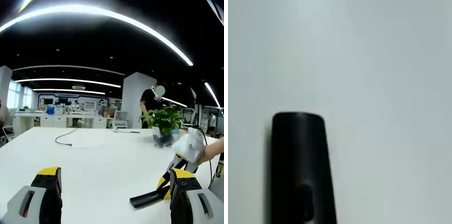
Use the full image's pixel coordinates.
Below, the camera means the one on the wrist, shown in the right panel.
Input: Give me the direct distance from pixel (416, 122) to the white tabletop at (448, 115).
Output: 4.1 cm.
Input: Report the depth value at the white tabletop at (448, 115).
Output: 21.5 cm.
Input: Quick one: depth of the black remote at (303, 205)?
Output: 11.5 cm.
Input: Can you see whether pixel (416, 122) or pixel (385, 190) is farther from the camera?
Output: Pixel (416, 122).
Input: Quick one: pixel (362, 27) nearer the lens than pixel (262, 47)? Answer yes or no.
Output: No.
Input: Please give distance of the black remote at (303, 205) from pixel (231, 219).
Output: 5.2 cm.
